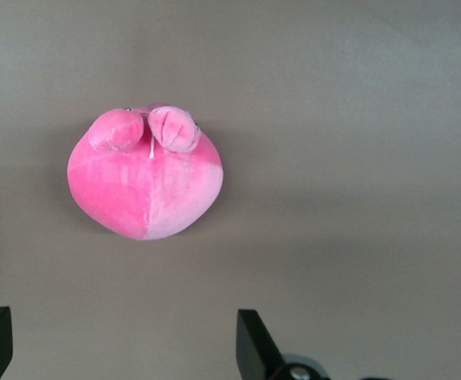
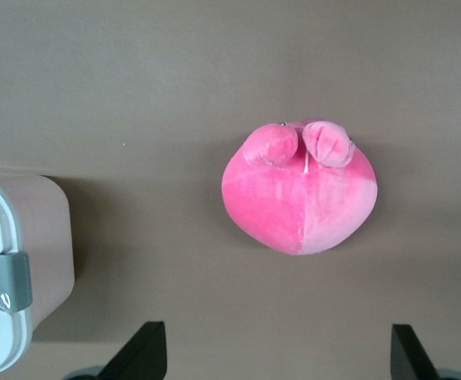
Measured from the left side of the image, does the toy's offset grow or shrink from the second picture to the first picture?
Shrink

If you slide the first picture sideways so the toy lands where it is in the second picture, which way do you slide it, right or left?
Right

